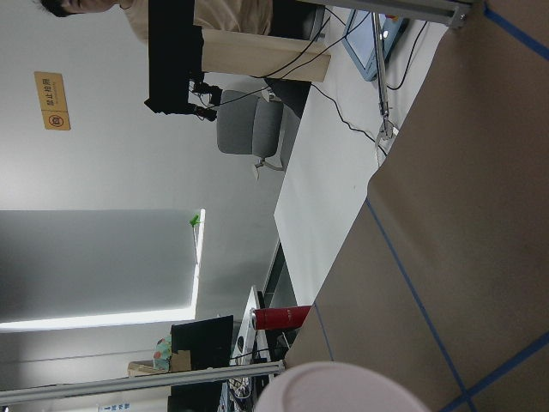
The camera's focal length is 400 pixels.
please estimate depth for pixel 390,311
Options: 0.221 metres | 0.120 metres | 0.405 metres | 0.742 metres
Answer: 0.742 metres
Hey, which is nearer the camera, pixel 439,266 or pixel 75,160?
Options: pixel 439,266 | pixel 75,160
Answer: pixel 439,266
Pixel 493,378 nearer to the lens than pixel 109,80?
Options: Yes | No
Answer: Yes
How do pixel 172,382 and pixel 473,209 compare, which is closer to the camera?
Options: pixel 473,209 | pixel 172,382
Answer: pixel 473,209
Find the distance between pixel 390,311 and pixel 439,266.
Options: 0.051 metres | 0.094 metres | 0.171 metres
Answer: 0.171 metres
